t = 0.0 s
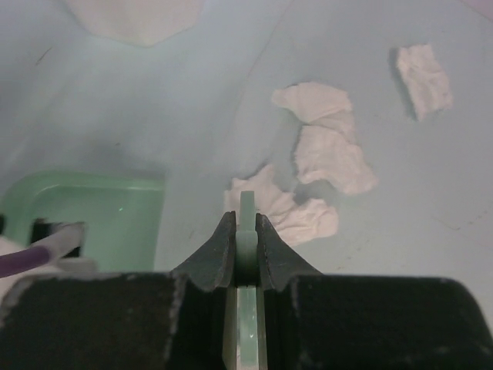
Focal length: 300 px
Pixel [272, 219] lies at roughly 0.300 m from the camera.
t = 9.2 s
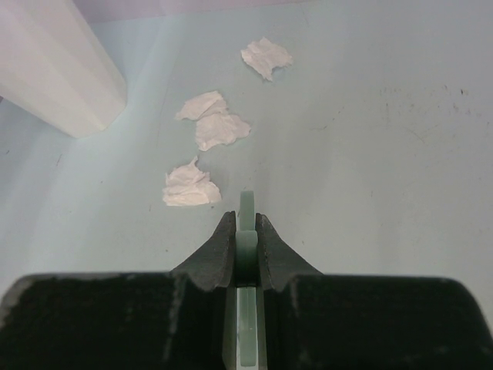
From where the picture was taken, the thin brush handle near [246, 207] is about 0.136 m away.
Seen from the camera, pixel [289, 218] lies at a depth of 0.418 m.
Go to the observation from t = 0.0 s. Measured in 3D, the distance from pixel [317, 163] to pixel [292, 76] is 0.109 m.
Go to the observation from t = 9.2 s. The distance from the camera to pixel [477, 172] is 0.388 m.
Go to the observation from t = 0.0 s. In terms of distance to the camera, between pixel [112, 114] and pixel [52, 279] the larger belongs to pixel [112, 114].
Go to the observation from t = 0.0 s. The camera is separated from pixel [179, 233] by 0.293 m.
